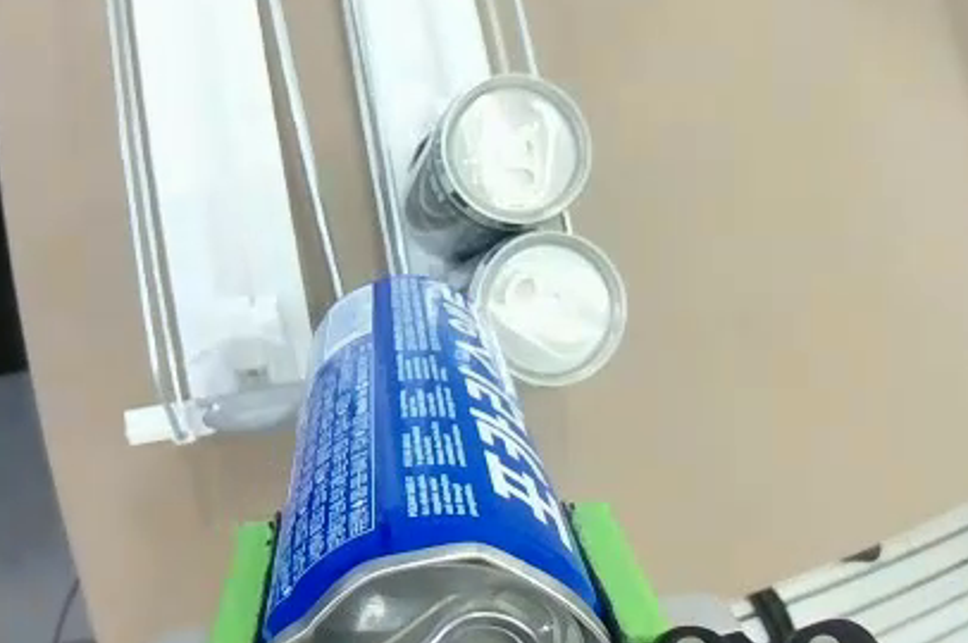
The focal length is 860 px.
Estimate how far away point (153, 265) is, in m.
0.423
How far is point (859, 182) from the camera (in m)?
0.469
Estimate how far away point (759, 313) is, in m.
0.458
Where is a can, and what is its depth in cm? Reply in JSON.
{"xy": [504, 160], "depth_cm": 29.5}
